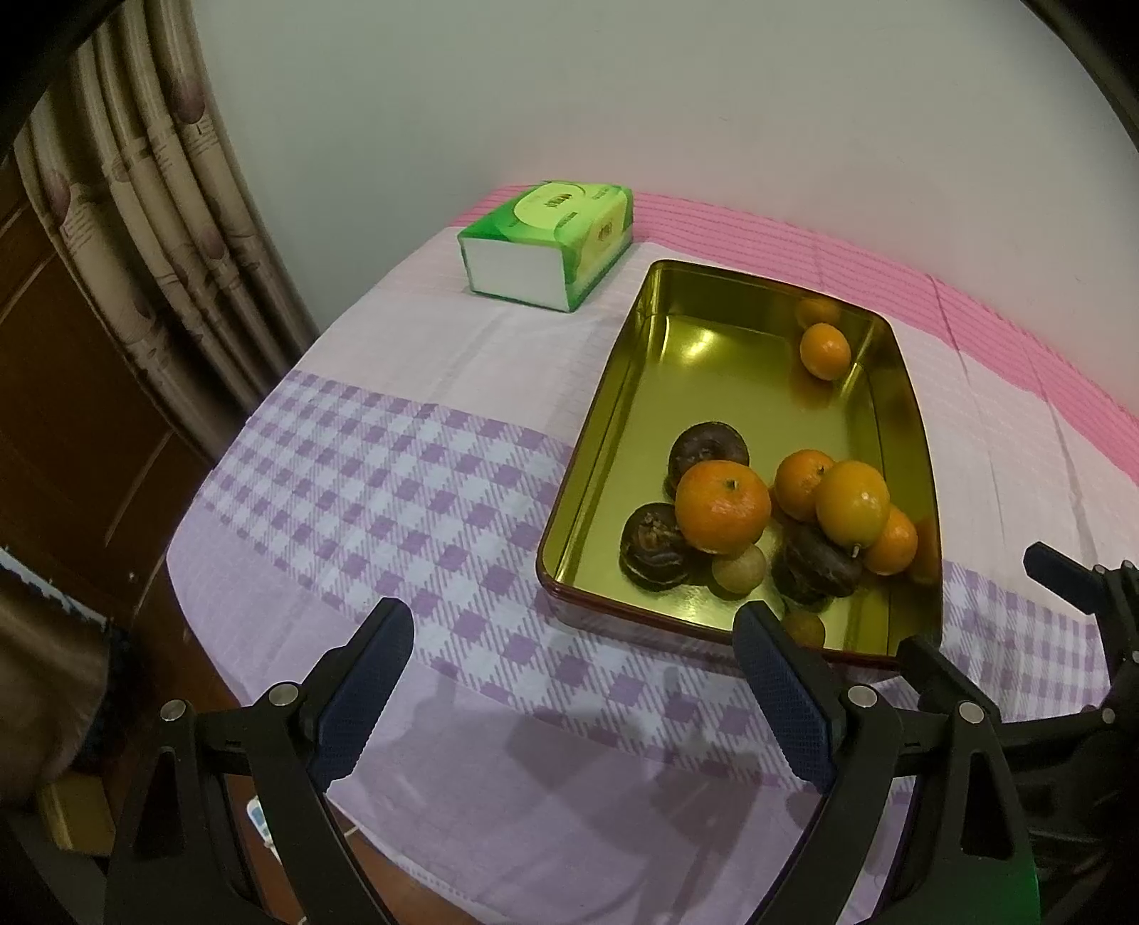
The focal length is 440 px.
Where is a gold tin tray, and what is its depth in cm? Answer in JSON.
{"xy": [705, 345], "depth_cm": 28.0}
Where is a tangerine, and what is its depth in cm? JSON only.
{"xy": [801, 473], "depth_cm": 19.2}
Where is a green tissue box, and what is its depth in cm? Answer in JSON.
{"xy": [543, 248], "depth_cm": 27.4}
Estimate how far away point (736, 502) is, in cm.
15.9
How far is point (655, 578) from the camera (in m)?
0.186
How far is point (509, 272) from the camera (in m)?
0.304
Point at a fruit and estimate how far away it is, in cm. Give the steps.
Position in the image: (721, 499)
Edges: (723, 460), (723, 554)
Size in pixels = 554 - 460 = 94 px
Real size: about 3.7 cm
Depth = focal length * real size / size in pixels = 440 * 3.7 / 94 = 17.3 cm
